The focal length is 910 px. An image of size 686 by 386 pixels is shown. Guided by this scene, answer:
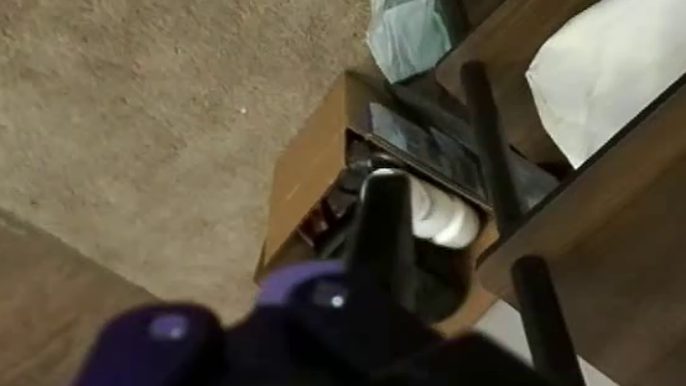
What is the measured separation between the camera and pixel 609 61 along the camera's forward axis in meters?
0.880

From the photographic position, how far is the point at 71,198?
161.4cm

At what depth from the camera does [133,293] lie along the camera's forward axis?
172.3 cm

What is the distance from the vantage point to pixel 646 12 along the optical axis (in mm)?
859

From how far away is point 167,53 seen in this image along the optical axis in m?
1.474

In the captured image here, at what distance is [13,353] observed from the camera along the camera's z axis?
1.786 metres

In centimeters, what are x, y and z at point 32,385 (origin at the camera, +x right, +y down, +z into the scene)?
(-56.1, 35.1, 183.3)

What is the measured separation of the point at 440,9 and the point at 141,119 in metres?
0.531

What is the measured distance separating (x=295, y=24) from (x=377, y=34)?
5.44 inches

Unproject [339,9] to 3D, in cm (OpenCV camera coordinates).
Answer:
(-0.4, -29.0, 143.3)

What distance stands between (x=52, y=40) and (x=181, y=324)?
1.431 m

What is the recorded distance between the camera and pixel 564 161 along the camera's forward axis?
102.4 cm

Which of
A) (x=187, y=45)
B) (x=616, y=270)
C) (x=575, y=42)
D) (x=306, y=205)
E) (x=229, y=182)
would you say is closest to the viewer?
(x=616, y=270)

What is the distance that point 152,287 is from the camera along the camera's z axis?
5.635ft

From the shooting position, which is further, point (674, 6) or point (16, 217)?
point (16, 217)

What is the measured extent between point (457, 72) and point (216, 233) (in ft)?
2.495

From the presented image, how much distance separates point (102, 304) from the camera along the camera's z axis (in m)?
1.735

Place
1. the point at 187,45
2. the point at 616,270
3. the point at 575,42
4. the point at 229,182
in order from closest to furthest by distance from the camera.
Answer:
the point at 616,270 < the point at 575,42 < the point at 187,45 < the point at 229,182

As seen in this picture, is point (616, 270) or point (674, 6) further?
point (674, 6)

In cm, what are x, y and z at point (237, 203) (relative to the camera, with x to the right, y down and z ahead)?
(-17.7, 1.6, 162.4)

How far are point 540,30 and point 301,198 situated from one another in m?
0.462

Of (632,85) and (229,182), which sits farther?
(229,182)

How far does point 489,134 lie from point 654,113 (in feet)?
0.871
